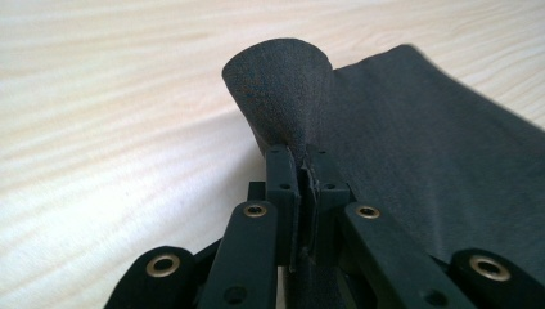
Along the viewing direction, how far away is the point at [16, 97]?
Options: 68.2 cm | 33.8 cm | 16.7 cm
16.7 cm
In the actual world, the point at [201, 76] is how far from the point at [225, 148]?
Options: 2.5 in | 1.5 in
2.5 in
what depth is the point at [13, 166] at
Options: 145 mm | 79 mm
145 mm
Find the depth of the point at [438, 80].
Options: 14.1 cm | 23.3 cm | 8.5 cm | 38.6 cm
23.3 cm
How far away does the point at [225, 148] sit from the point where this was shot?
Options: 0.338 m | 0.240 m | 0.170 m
0.170 m
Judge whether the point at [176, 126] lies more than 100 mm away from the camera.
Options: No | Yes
Yes
